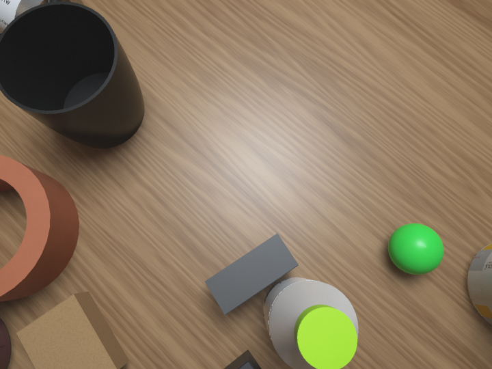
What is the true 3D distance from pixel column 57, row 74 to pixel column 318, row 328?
Around 11.2 in

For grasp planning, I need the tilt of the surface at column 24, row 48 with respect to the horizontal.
Around 90 degrees

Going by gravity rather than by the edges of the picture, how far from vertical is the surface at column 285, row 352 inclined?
Around 30 degrees

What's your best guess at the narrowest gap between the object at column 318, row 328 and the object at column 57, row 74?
Around 6.8 in

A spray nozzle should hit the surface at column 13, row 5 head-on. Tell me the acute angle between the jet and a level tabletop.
Around 67 degrees

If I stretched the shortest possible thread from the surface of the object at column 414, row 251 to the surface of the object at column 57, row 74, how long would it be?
Around 9.0 in

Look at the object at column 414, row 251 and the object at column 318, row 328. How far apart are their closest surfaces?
Around 2.3 in

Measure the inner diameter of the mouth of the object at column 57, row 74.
Around 3.1 in

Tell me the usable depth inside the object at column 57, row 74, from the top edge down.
Around 3.3 in

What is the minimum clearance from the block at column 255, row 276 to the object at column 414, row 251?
Around 3.0 in

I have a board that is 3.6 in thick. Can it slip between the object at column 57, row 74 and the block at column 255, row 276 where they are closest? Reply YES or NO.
YES

